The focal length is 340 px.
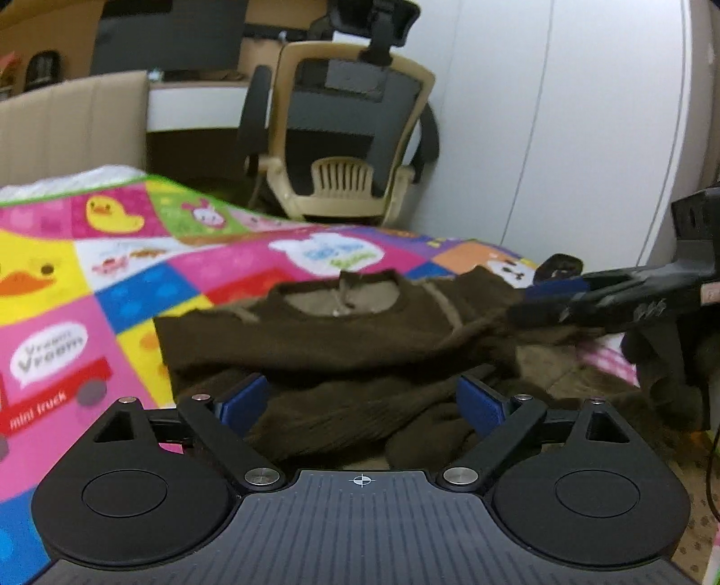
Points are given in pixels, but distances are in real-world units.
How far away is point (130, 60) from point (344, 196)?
44.86 inches

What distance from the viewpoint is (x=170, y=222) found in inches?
22.01

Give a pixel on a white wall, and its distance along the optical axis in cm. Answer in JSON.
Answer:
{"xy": [585, 135], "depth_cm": 55.9}

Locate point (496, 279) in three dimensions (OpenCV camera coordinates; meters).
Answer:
(0.153, -0.019, 0.365)

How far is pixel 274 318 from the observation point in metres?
0.27

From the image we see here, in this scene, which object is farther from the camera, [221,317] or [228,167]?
[228,167]

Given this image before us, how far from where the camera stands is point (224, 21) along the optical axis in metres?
1.01

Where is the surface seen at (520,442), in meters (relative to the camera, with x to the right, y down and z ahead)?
(0.039, 0.036, 0.071)

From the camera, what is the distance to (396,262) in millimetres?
429

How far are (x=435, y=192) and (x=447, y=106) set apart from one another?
0.29m

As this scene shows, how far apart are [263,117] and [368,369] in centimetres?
77.8

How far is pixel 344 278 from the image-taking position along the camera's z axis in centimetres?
33.7

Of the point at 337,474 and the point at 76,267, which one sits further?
the point at 76,267

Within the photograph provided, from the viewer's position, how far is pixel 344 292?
33.0cm

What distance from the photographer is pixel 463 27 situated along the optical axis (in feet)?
2.49

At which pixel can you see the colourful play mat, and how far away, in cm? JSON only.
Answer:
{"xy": [90, 288], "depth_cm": 27.6}

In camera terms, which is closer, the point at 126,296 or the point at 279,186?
the point at 126,296

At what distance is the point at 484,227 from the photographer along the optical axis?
0.88 meters

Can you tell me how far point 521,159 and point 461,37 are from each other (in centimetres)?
46.6
